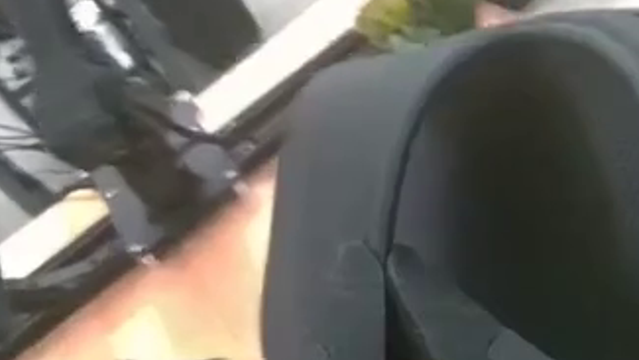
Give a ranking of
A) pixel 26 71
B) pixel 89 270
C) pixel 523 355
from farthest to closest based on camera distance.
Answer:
pixel 89 270
pixel 26 71
pixel 523 355

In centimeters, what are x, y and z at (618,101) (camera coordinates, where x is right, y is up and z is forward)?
(5.3, 1.4, 11.2)

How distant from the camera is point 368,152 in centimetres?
11.8

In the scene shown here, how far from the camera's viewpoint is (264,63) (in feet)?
2.41

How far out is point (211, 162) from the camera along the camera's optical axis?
602 mm

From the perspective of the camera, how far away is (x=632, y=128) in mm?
110

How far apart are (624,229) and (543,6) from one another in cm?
47.7

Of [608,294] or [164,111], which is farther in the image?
[164,111]

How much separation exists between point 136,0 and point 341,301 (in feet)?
7.69

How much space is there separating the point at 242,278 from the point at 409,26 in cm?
24.8

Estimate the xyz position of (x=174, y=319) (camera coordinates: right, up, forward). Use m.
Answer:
(-0.119, -0.114, 0.523)

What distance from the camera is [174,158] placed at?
58.5cm

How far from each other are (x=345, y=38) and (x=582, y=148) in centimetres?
57.0

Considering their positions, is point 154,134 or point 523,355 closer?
point 523,355

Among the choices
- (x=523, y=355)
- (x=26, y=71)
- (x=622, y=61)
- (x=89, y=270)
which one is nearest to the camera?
(x=523, y=355)

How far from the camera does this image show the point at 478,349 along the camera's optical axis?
69 millimetres

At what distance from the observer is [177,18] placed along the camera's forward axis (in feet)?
7.68

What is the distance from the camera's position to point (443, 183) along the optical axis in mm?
142

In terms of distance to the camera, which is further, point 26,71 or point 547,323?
point 26,71

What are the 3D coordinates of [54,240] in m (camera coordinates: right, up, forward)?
(-0.277, -0.064, 0.670)

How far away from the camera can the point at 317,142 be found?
13.5 centimetres
